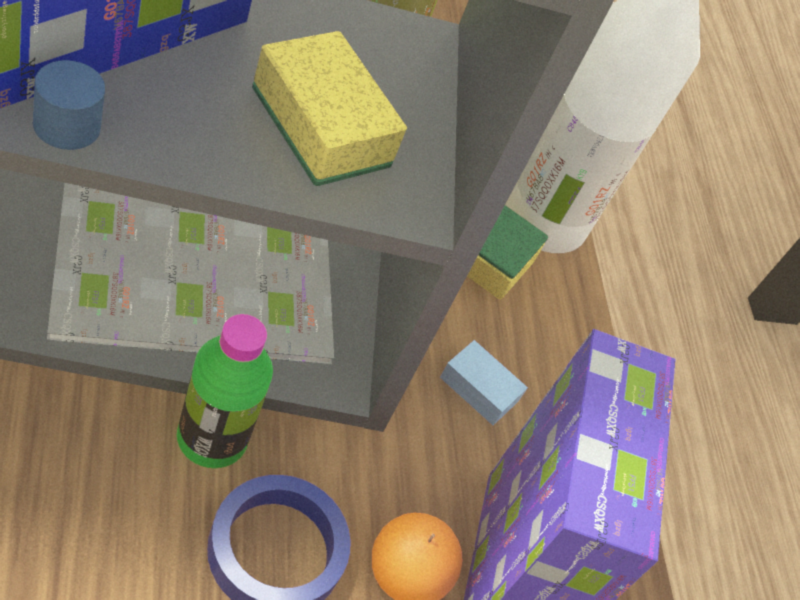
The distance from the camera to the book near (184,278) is 94.6 centimetres.
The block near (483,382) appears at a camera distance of 97.3 centimetres.
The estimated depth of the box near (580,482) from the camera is 71.0 centimetres.
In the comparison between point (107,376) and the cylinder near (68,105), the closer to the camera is the cylinder near (68,105).
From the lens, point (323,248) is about 100.5 centimetres away.
